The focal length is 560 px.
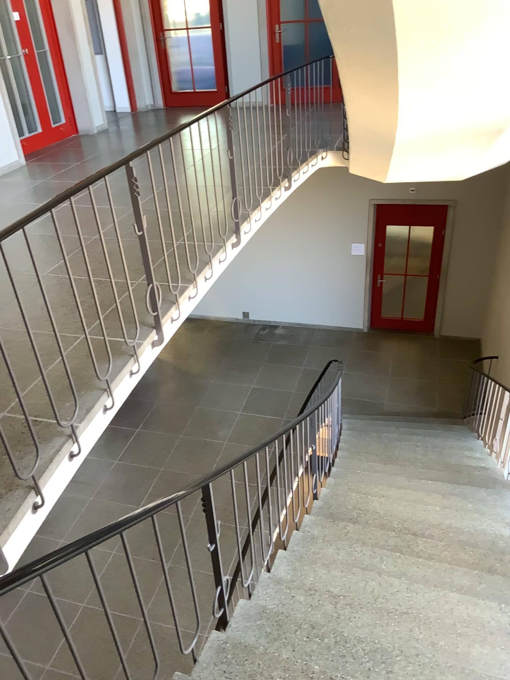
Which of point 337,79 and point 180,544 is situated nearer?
point 180,544

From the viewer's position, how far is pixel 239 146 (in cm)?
437

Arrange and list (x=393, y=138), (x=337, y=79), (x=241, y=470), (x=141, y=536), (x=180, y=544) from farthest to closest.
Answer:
1. (x=393, y=138)
2. (x=337, y=79)
3. (x=241, y=470)
4. (x=180, y=544)
5. (x=141, y=536)

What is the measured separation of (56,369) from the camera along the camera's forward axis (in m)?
2.52

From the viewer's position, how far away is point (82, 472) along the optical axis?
98.8 inches

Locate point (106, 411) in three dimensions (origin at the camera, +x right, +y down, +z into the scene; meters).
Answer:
(-0.70, 0.37, 2.67)

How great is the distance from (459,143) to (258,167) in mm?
1561

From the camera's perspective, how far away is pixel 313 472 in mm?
4156

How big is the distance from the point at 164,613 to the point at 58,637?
58 cm

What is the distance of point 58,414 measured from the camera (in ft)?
8.10

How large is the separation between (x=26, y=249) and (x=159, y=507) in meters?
1.12

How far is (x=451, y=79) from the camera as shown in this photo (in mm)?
3115

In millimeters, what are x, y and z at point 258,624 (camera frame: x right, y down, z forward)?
(17, 1330, 2576)

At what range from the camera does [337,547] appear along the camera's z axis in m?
3.55

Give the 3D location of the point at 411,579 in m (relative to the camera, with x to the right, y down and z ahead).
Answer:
(0.90, 1.40, 3.21)

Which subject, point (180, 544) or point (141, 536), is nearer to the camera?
point (141, 536)

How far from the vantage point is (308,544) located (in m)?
3.52

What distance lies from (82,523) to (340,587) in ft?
5.00

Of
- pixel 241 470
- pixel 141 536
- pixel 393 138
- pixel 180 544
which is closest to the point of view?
pixel 141 536

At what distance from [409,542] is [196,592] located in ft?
6.39

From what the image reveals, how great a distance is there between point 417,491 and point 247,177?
290 centimetres

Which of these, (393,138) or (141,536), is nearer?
(141,536)

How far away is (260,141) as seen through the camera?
15.2ft
